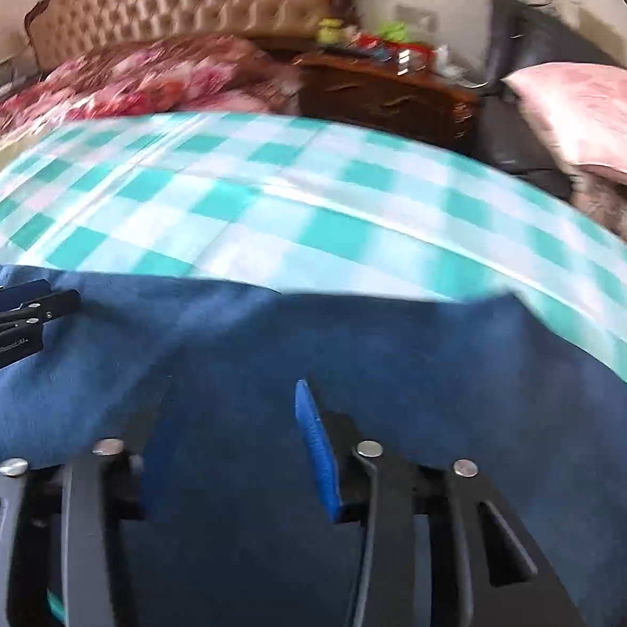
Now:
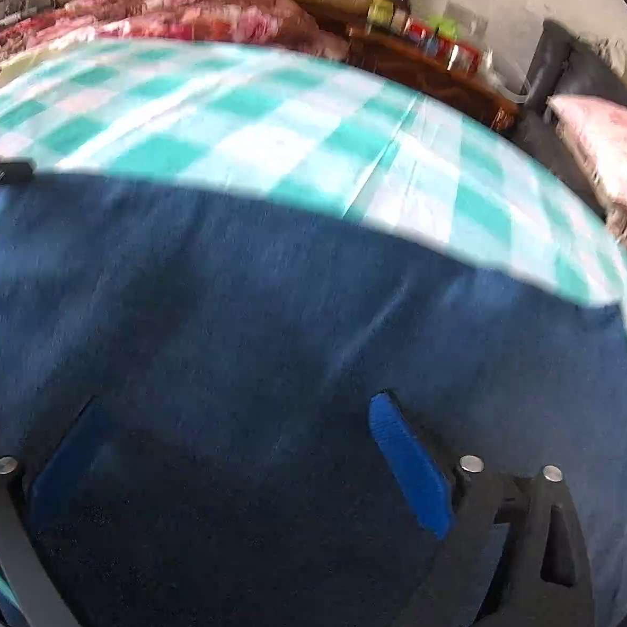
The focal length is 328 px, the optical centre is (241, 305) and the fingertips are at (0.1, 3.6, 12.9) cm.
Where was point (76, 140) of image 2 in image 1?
[33, 238]
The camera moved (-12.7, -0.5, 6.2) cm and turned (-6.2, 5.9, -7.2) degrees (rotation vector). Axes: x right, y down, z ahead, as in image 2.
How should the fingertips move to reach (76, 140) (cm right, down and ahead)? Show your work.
Same point in image 1: (33, 238)
Lens distortion: too large to triangulate
Estimated depth ≈ 23.6 cm
Right of the camera ≈ -14.7 cm
Down from the camera ≈ -14.6 cm
From the fingertips = (right, down, depth) - fingertips = (-14.7, -14.6, 23.6) - (0.1, 3.6, 12.9) = (-14.8, -18.2, 10.7) cm
Would the fingertips close on that exact spot? no
